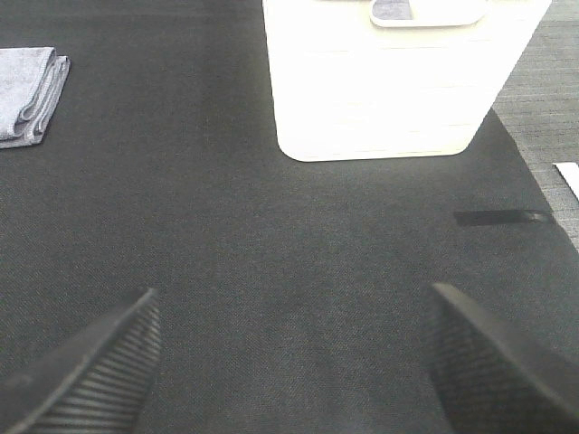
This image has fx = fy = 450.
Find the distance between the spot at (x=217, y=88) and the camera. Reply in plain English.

The depth of the spot at (x=217, y=88) is 571 millimetres.

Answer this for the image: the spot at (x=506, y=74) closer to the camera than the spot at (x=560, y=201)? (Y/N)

Y

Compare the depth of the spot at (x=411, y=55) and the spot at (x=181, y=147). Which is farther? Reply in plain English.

Between the spot at (x=411, y=55) and the spot at (x=181, y=147), the more distant from the lens is the spot at (x=181, y=147).

